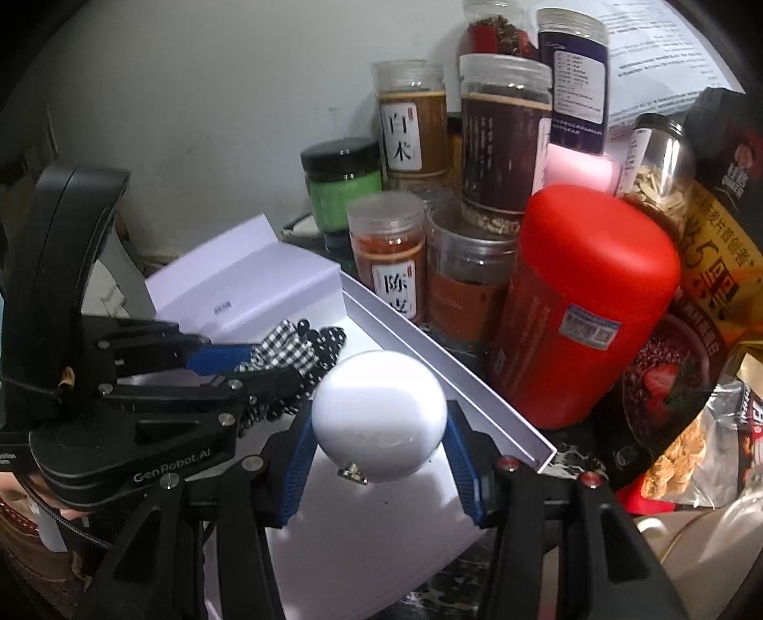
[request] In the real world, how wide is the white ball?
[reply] Close to 4.7 cm.
